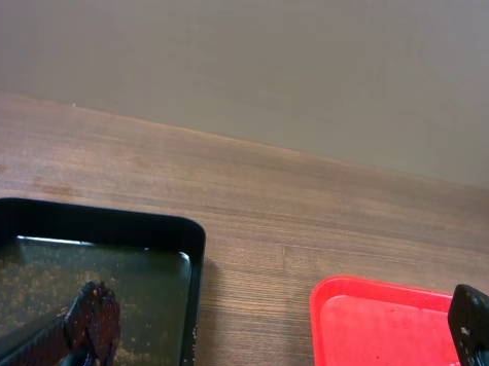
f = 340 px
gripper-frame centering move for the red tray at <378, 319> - 9.2 centimeters to the right and 18.6 centimeters down
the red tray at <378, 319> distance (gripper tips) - 26.4 centimeters
